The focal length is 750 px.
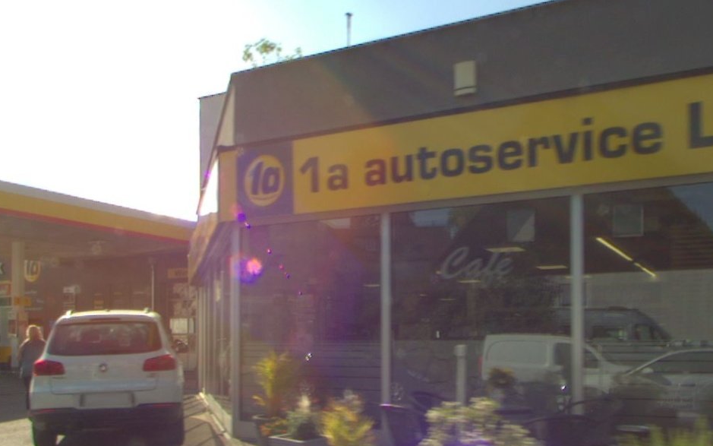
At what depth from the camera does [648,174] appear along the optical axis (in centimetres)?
658

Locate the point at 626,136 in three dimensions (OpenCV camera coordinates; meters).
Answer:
(2.32, -0.70, 6.70)

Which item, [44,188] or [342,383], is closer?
[342,383]

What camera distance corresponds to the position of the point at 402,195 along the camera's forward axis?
7.61 metres

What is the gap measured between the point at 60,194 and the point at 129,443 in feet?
48.2

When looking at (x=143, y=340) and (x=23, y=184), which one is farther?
(x=23, y=184)

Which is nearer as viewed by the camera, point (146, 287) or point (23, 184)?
point (23, 184)

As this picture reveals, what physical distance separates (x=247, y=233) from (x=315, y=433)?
4.63m

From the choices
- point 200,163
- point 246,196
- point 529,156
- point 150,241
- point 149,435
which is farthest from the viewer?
point 150,241

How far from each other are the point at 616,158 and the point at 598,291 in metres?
13.5

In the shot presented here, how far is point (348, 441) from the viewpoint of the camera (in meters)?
4.73

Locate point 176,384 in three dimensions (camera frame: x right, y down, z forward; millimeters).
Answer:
(-2140, 1826, 8624)

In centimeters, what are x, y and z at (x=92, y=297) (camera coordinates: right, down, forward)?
(-1123, 301, 3101)

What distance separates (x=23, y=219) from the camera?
2255cm

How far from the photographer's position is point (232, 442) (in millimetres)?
8263

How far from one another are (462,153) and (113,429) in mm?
4991

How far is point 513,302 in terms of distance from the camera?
20.6 m

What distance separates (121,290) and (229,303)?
71.4ft

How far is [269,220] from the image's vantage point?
8.57 metres

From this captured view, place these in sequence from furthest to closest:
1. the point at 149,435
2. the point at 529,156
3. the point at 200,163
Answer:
the point at 200,163 > the point at 149,435 > the point at 529,156

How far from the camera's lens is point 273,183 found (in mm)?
8383

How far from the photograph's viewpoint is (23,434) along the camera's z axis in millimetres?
10031

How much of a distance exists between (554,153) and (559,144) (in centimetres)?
8
